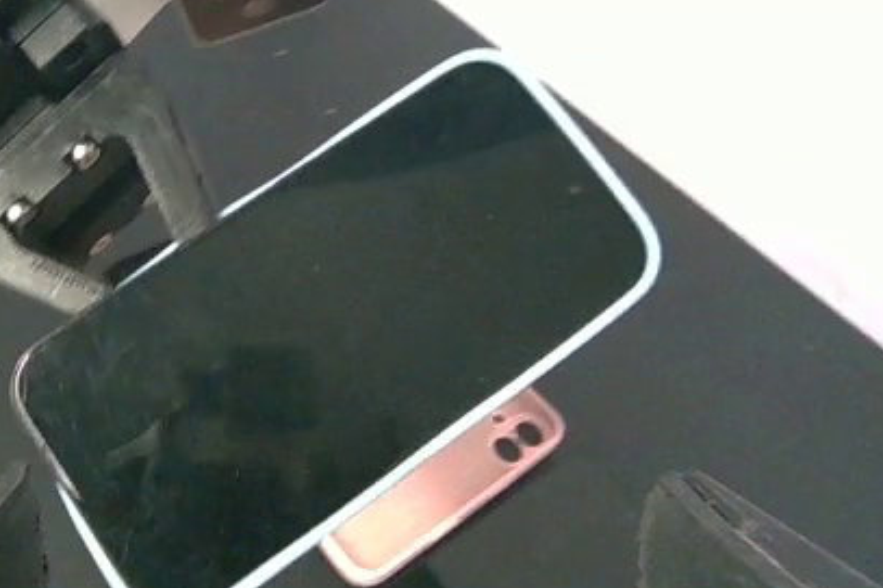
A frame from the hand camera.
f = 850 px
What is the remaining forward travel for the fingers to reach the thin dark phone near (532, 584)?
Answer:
22.2cm
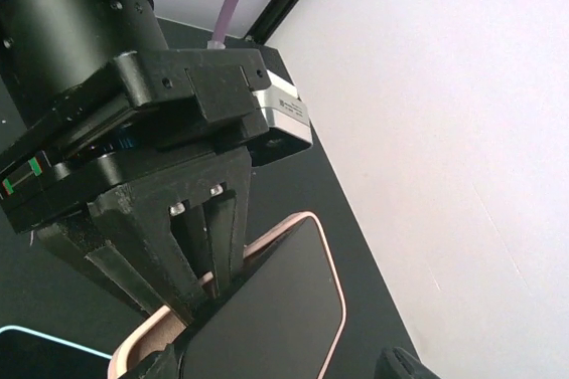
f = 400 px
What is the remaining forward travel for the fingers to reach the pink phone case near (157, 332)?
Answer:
3.3cm
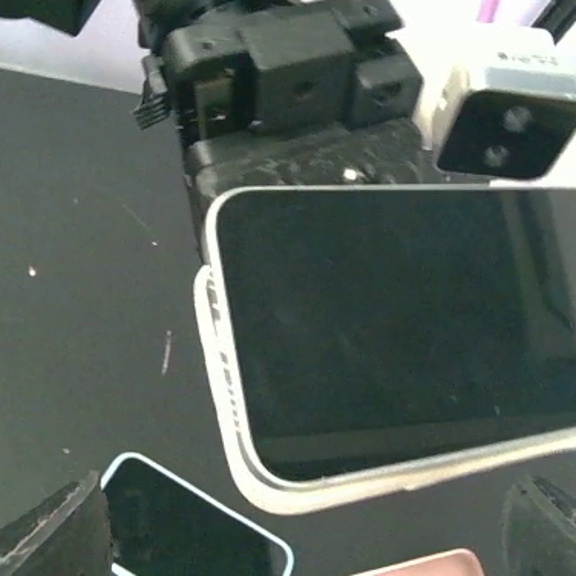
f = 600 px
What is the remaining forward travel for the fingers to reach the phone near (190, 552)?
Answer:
22.8cm
